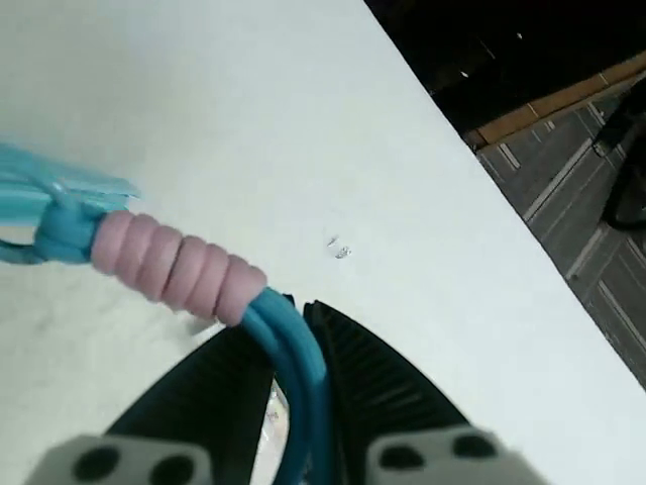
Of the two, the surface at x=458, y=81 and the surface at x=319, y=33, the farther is the surface at x=458, y=81.
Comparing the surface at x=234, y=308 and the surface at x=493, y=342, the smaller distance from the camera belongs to the surface at x=234, y=308.
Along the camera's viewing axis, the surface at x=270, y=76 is 13.1 inches out.
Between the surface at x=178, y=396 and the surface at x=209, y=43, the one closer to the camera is the surface at x=178, y=396.
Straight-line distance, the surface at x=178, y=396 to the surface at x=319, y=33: 12.9 inches.
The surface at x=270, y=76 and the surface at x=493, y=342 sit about 10.7 inches from each other.
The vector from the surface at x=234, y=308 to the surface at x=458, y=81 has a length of 39.2 inches.
